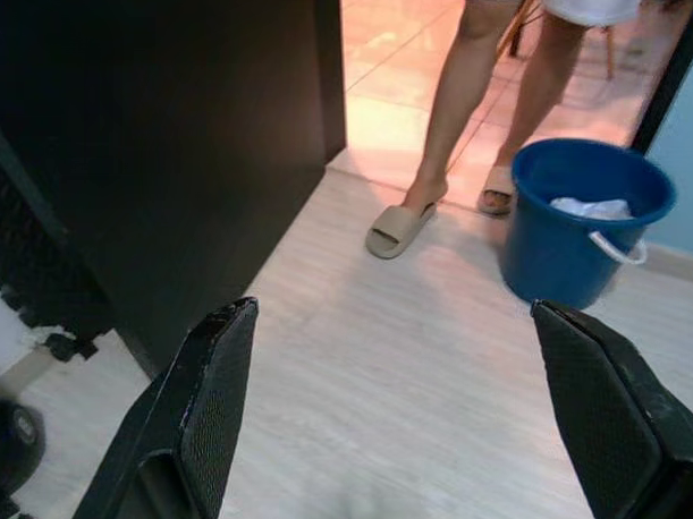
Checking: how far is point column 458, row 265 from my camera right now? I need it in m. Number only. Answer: 1.032
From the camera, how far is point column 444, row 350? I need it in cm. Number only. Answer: 88.0
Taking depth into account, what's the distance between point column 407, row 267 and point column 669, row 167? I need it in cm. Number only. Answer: 54.6
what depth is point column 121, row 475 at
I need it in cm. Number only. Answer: 6.3
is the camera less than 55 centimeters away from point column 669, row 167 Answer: Nope
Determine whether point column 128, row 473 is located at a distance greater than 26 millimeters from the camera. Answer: Yep
